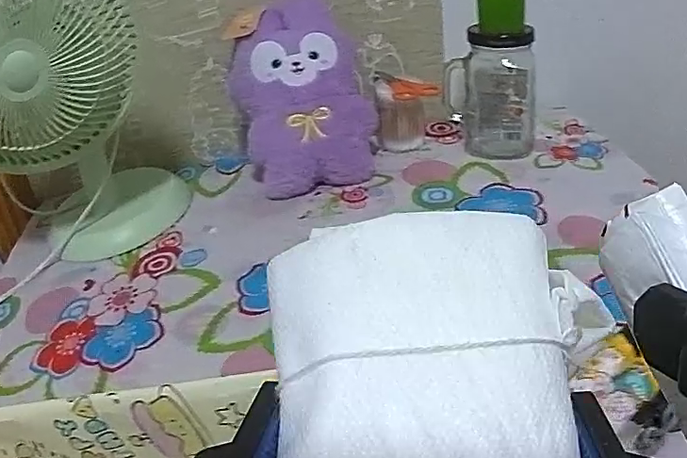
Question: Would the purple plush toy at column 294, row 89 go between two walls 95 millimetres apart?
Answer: Nope.

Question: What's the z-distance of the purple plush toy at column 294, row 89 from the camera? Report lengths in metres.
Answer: 0.563 metres.

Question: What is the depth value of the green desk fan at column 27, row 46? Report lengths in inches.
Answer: 14.2 inches.

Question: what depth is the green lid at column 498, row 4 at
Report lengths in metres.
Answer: 0.551 metres.

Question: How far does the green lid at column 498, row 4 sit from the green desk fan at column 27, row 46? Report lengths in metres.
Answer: 0.443 metres.

